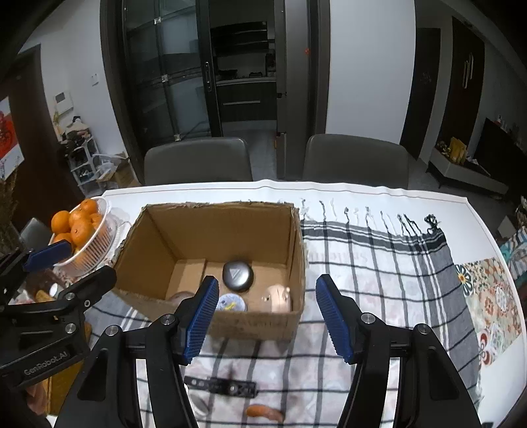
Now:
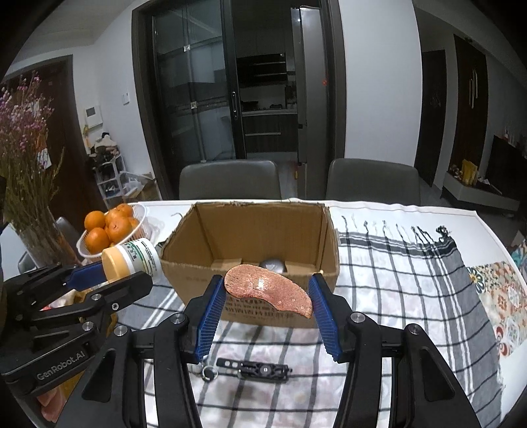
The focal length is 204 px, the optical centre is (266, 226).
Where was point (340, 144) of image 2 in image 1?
[321, 118]
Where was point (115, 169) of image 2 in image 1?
[87, 153]
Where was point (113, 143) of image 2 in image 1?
[84, 126]
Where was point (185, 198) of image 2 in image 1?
[151, 183]
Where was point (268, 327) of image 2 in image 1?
[235, 339]
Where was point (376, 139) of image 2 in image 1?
[361, 111]
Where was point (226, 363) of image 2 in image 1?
[193, 381]
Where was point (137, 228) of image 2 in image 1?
[100, 226]
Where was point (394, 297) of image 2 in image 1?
[374, 302]
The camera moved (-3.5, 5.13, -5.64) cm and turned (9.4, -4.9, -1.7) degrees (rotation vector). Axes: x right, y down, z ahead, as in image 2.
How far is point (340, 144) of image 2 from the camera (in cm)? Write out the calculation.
In image 1: (321, 118)
Lens distortion: too large to triangulate
Depth ≈ 124.0 cm
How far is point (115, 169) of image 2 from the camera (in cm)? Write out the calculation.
In image 1: (87, 153)
Lens distortion: too large to triangulate
Depth ≈ 134.6 cm
